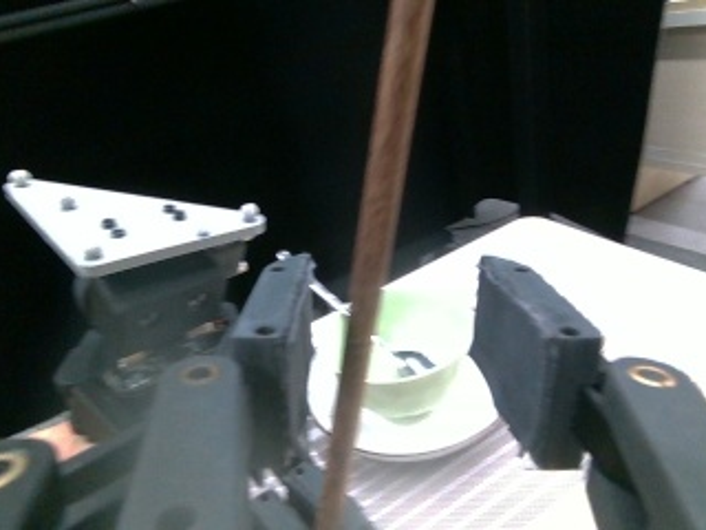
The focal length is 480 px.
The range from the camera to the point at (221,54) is 1.14 meters.
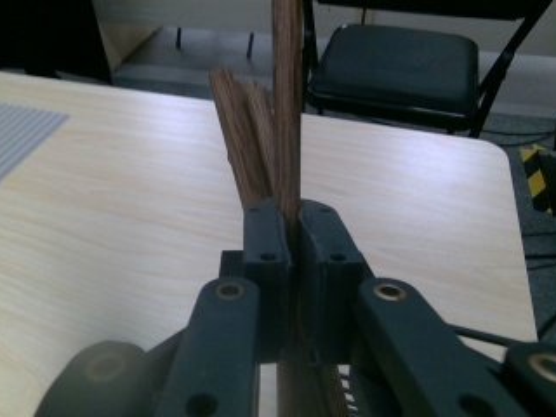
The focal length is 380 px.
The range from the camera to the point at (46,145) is 0.42 meters.
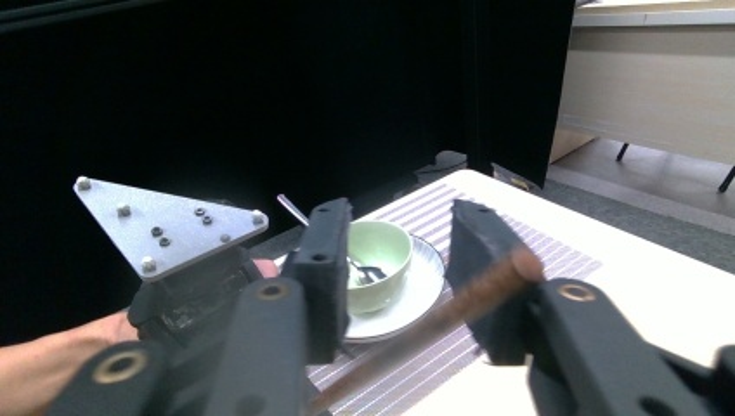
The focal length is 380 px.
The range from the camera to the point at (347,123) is 1.49 meters.
